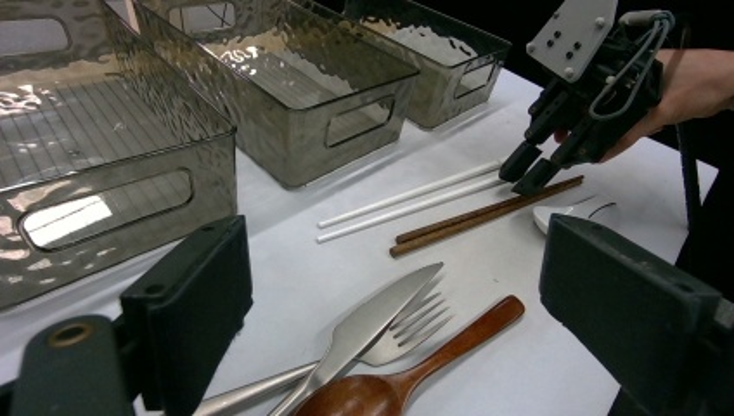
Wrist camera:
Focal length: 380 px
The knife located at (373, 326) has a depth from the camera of 0.232 m.
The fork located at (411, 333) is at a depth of 0.238 m.
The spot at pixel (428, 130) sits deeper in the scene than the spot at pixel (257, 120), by 0.126 m.
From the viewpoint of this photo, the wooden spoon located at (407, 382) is 0.207 m away.
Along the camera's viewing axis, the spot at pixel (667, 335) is 0.063 m out.
